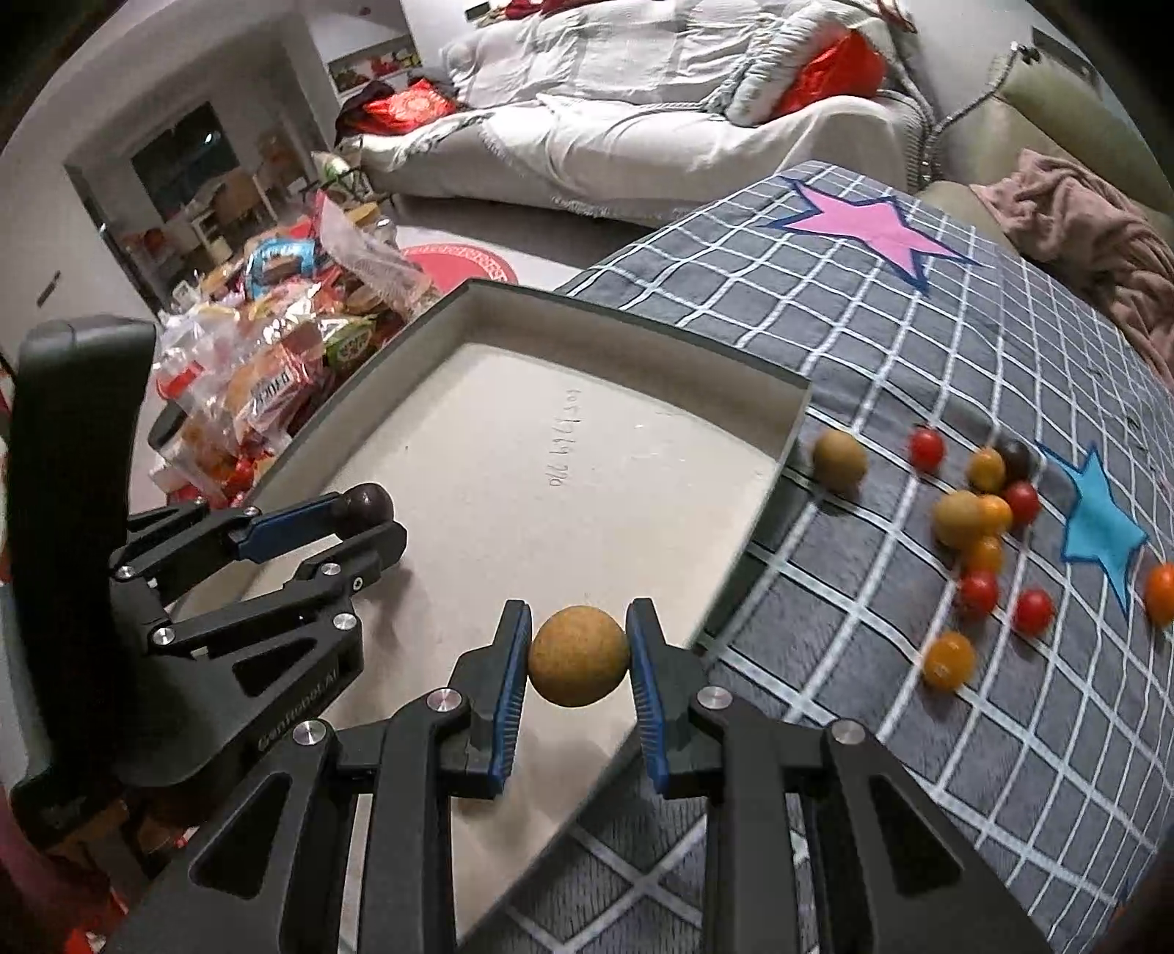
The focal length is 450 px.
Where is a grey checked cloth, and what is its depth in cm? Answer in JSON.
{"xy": [918, 353], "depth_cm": 21.3}
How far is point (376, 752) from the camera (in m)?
0.066
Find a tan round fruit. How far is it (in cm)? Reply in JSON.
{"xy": [580, 655], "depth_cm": 10.4}
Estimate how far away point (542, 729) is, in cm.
14.8
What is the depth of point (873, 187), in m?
0.353
